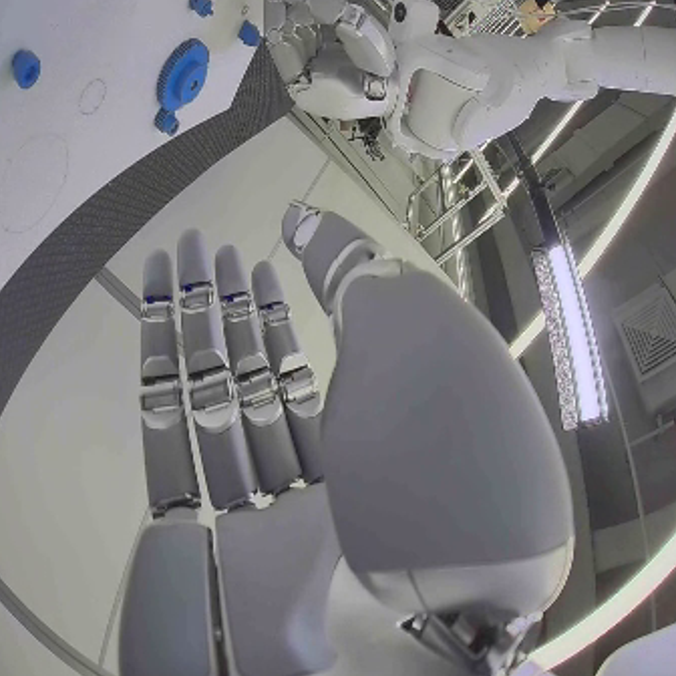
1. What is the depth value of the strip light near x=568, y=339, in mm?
approx. 543 millimetres
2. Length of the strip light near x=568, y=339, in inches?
approx. 14.3 inches
